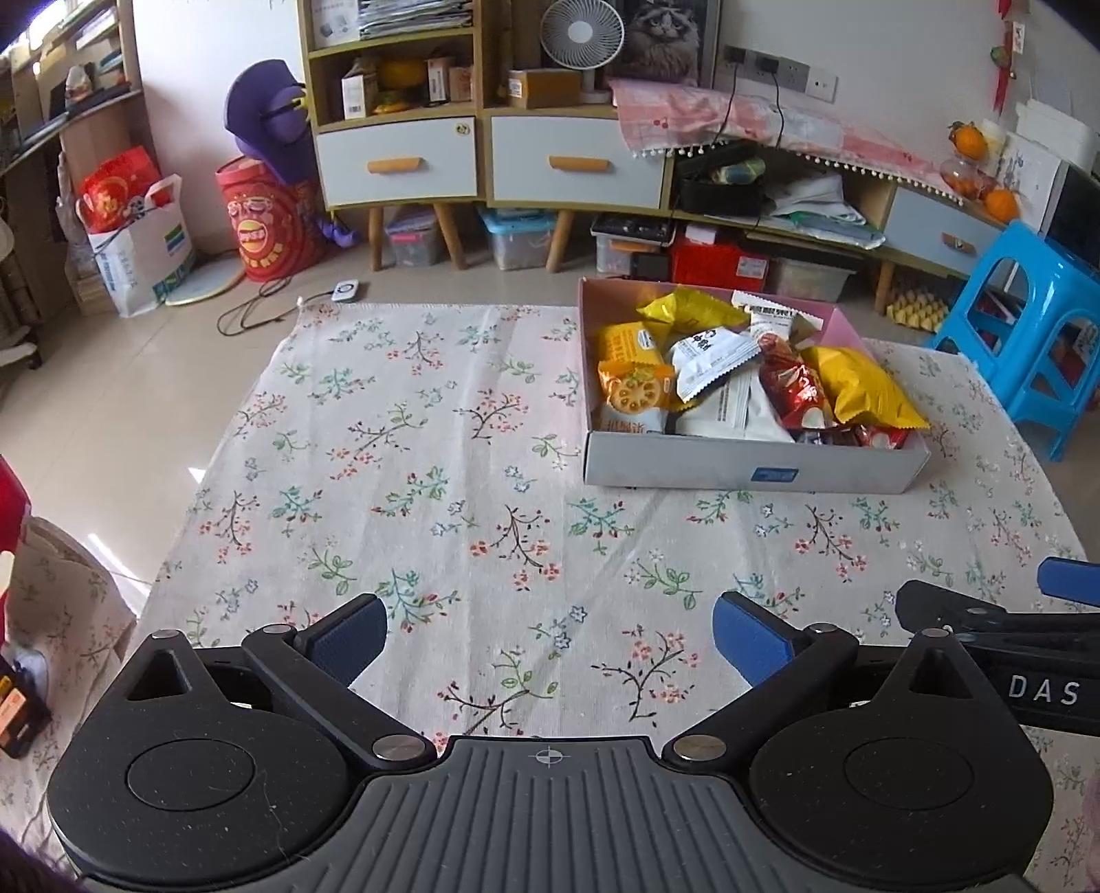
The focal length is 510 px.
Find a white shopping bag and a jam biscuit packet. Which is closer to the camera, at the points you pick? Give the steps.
White shopping bag: at (143, 258), depth ≈ 104.1 cm
Jam biscuit packet: at (636, 389), depth ≈ 32.3 cm
Depths: 32.3 < 104.1
Closer to the camera: jam biscuit packet
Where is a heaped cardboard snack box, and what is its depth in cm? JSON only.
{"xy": [617, 460], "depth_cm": 31.0}
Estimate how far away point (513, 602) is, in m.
0.280
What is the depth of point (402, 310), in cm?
47.1
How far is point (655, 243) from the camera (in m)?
1.031
